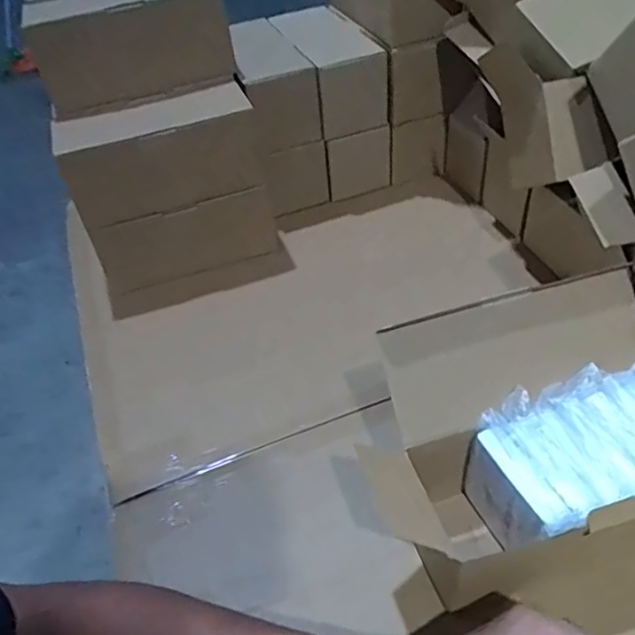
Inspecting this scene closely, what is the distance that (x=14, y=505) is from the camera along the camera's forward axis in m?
1.424

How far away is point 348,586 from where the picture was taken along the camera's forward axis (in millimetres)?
467

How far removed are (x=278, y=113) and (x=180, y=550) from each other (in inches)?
19.41

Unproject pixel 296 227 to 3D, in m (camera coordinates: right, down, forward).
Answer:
(-0.029, -0.127, 0.833)

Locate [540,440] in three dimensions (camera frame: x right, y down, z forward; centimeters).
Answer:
(15.8, 8.7, 41.8)

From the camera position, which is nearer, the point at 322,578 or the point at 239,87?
the point at 322,578

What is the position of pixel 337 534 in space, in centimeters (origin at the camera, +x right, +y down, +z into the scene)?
(1.7, 18.4, 49.9)

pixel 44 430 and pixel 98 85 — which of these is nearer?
pixel 98 85

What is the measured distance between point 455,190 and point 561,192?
237mm

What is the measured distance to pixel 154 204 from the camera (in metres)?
0.659

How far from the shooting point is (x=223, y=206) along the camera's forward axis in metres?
0.691

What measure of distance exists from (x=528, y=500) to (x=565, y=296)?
15.6 centimetres

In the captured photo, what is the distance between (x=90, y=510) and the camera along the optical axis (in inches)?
55.65

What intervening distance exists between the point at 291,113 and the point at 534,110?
0.919 feet

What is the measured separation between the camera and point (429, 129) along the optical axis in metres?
0.795

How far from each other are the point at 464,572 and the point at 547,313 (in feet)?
0.653

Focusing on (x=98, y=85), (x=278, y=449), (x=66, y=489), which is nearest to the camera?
(x=278, y=449)

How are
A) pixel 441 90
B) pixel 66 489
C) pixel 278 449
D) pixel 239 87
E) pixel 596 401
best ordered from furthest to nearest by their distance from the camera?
1. pixel 66 489
2. pixel 441 90
3. pixel 239 87
4. pixel 278 449
5. pixel 596 401

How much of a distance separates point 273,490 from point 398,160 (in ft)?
1.609

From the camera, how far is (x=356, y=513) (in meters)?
0.507

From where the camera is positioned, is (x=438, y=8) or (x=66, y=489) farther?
(x=66, y=489)

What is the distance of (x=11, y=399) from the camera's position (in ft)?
4.991

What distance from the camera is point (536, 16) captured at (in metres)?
0.595
